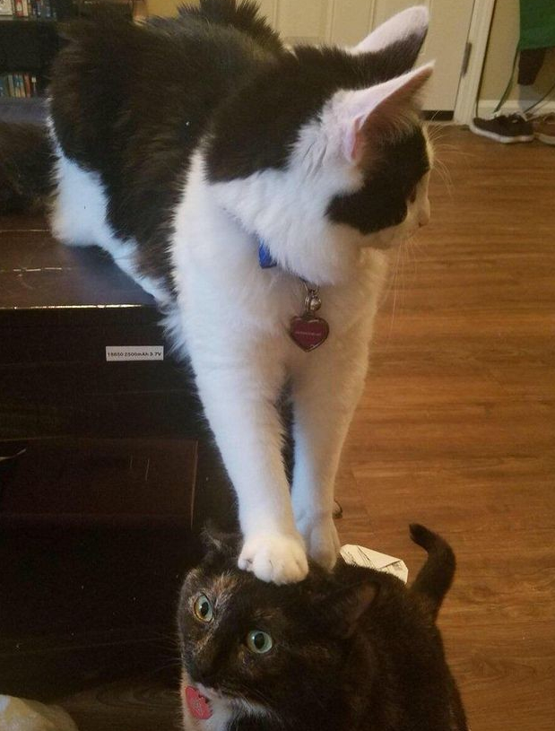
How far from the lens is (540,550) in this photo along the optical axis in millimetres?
1427

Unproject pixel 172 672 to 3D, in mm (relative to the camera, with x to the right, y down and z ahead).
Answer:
(-167, 489, 1141)

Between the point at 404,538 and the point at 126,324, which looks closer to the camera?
the point at 126,324

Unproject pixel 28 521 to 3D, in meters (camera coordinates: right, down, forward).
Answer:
(-0.40, 0.25, 1.16)

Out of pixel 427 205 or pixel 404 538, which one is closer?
pixel 427 205

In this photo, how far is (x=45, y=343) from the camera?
3.06 feet

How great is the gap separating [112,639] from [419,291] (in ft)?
5.10

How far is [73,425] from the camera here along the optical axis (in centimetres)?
103

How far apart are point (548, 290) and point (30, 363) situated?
1866mm

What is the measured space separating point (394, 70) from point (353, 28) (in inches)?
123

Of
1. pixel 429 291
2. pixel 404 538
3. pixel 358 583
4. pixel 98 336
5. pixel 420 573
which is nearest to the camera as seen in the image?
pixel 358 583

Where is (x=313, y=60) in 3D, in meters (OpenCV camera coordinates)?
(0.04, -0.32, 0.78)

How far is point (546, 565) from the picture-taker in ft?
4.57

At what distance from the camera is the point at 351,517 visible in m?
1.46

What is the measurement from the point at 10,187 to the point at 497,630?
1.10 m

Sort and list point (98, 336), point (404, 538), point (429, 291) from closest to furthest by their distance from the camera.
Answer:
1. point (98, 336)
2. point (404, 538)
3. point (429, 291)

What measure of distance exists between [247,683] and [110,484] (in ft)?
1.75

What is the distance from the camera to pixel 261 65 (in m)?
0.89

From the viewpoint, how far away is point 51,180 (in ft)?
3.84

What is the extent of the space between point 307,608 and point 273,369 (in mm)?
276

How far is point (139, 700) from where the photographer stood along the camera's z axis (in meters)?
1.13

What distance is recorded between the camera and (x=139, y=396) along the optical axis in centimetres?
101

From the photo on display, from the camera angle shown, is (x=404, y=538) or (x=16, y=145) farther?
(x=404, y=538)
